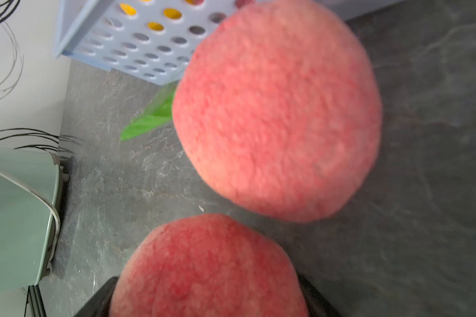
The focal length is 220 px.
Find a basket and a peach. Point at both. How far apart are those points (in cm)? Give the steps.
Basket: pixel (137, 19), depth ≈ 10.3 cm
Peach: pixel (208, 297), depth ≈ 6.4 cm
Difference across the image ≈ 10.6 cm
Depth difference = 10.3 - 6.4 = 3.9 cm
Total distance = √(difference across the image² + depth difference²) = √(10.6² + 3.9²) = 11.3 cm
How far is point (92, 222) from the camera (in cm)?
29.2
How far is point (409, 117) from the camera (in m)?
0.08
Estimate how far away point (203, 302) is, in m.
0.06
